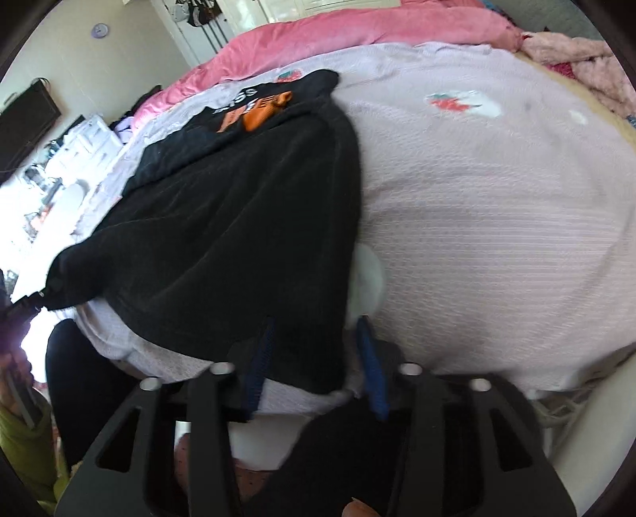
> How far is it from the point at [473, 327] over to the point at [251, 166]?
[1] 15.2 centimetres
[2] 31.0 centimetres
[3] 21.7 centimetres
3
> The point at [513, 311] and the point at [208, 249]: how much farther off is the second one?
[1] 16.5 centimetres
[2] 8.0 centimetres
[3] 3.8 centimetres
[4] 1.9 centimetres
2
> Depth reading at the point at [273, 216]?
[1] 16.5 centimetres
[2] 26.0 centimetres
1
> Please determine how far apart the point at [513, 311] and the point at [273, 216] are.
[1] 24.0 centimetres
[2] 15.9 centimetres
2
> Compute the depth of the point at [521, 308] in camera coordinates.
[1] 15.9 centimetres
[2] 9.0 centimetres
2
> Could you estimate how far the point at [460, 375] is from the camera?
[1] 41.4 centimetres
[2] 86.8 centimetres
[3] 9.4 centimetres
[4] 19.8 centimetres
3
